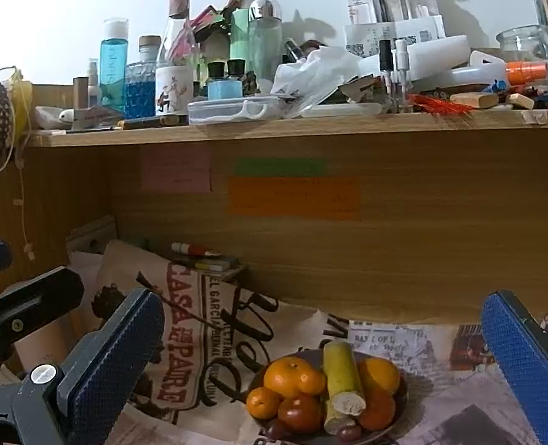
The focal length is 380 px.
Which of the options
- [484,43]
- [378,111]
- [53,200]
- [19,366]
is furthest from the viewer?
[53,200]

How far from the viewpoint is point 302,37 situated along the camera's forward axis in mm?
506

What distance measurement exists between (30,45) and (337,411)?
0.977 meters

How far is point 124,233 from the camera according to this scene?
69.7cm

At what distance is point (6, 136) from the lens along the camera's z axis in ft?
1.354

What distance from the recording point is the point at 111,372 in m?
0.080

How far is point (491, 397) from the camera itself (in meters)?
0.384

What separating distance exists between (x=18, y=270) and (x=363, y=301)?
1.737 ft

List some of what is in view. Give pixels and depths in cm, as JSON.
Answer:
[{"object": "red-brown tomato-like fruit", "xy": [299, 412], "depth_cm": 36.6}, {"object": "wooden shelf", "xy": [332, 125], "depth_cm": 30.1}, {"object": "dark plate", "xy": [400, 401], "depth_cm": 38.9}]

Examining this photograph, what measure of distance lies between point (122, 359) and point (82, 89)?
46.9 centimetres

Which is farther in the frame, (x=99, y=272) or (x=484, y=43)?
(x=99, y=272)

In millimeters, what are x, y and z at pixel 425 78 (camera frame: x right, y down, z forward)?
(137, -131, 310)

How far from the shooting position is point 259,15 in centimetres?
40.1

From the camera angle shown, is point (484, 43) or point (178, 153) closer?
point (484, 43)

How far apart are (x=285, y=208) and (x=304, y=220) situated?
0.113ft

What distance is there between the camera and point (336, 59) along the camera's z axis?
34.3 centimetres

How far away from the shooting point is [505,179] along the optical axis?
1.445 feet

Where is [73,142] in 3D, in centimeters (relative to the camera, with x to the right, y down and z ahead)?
(-25.0, -9.2, 41.5)
